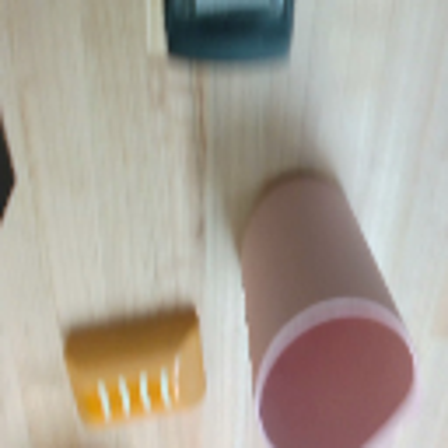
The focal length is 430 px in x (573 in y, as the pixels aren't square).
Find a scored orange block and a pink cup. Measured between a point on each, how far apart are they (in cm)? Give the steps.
Scored orange block: at (120, 372), depth: about 29.4 cm
Pink cup: at (334, 365), depth: about 25.2 cm
Offset across the image: about 13.5 cm
Depth offset = 29.4 - 25.2 = 4.2 cm
Distance = sqrt(offset across the image^2 + depth offset^2) = sqrt(13.5^2 + 4.2^2) = 14.1 cm
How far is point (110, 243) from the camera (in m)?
0.281
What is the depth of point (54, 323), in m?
0.305
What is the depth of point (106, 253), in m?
0.285
